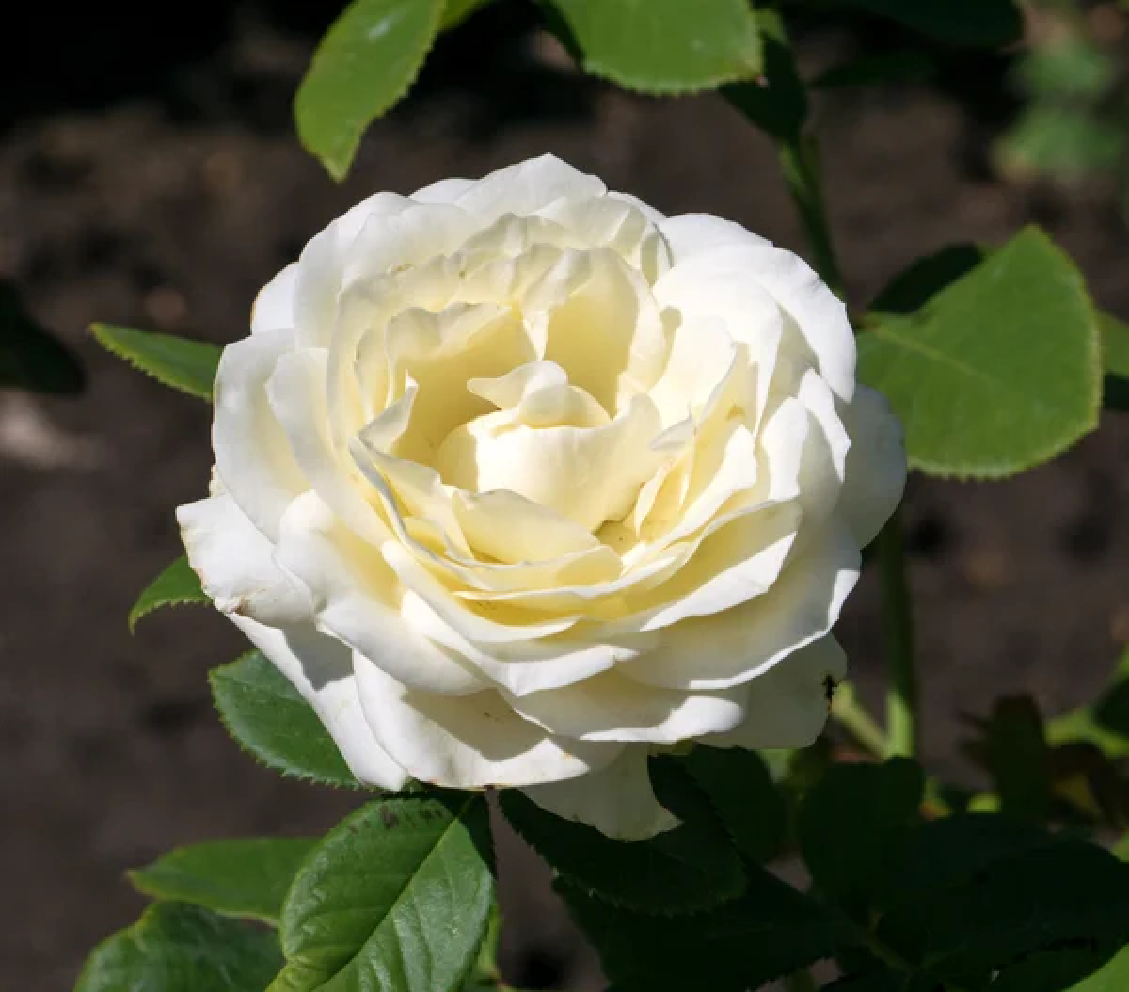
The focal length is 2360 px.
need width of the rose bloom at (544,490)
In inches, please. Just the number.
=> 3.3
